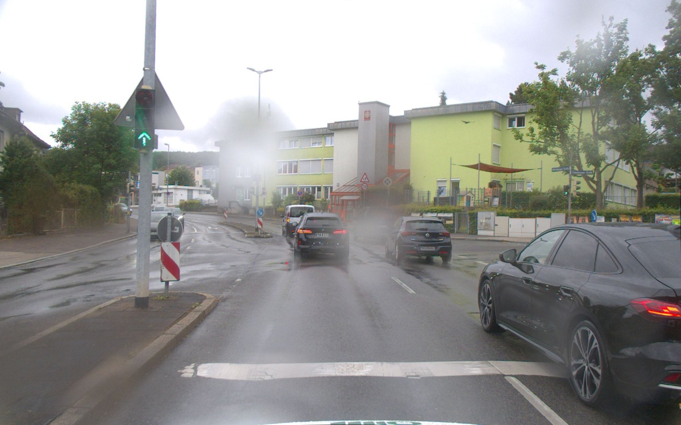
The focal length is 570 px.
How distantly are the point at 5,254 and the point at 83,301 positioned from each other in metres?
13.6

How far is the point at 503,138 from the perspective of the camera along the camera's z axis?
55897 millimetres

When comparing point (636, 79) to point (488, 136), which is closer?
point (636, 79)

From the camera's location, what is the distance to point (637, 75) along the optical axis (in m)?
36.5

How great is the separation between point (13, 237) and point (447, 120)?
40.0m

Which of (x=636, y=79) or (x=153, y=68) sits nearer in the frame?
(x=153, y=68)

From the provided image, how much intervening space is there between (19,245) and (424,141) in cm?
4131

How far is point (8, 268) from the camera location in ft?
54.1

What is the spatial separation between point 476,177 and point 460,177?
1.62 metres

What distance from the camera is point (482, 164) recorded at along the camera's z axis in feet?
145

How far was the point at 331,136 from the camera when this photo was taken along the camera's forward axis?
71806 mm

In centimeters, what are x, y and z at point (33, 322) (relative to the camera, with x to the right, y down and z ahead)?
(-434, 150, 796)

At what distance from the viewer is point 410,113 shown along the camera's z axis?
58.3 metres

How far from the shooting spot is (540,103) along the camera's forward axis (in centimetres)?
3507

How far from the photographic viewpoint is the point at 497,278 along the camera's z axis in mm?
7281

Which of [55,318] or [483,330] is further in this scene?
[55,318]

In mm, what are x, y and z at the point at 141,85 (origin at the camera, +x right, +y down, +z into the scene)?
(-2968, -1707, 8315)

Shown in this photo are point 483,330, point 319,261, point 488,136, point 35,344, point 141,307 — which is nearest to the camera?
point 35,344

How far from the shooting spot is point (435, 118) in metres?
57.3

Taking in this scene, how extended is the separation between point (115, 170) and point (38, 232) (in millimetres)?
12190

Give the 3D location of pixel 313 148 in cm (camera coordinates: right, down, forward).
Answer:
(-425, -736, 7343)

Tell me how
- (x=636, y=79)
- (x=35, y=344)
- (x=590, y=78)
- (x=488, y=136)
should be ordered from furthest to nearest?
(x=488, y=136) → (x=636, y=79) → (x=590, y=78) → (x=35, y=344)

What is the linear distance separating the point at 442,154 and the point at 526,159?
788cm
